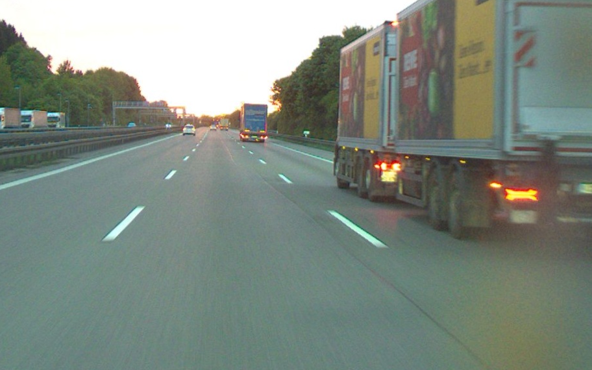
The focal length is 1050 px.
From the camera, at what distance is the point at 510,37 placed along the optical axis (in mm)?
12723

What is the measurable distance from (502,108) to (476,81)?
127 centimetres

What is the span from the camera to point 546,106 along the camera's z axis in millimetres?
11940

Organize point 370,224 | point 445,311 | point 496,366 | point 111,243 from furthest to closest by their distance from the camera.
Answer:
1. point 370,224
2. point 111,243
3. point 445,311
4. point 496,366

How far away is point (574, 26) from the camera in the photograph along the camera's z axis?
11953 mm

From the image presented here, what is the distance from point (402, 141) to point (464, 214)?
511 cm

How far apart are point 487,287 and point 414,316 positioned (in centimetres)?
205

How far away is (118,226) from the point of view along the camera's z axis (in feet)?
55.8

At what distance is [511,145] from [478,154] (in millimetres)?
1589

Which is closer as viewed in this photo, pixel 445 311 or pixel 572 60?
pixel 445 311

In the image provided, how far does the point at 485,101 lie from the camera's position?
14.0 metres

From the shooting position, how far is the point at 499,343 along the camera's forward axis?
314 inches

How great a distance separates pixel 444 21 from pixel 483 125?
2870 millimetres

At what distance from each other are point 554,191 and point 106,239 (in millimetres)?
6199

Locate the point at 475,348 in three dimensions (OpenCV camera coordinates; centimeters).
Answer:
(131, 114, 782)

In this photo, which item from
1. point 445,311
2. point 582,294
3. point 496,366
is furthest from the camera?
point 582,294

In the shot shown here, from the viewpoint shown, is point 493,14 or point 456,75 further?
point 456,75

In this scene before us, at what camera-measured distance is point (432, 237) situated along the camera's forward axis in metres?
16.4

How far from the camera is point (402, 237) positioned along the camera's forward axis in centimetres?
1627

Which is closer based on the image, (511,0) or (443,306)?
(443,306)

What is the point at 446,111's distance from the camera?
16149mm

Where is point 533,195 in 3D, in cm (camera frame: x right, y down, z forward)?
(270, 10, 1213)

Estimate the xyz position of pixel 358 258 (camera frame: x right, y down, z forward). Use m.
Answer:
(0.79, 0.88, 13.37)
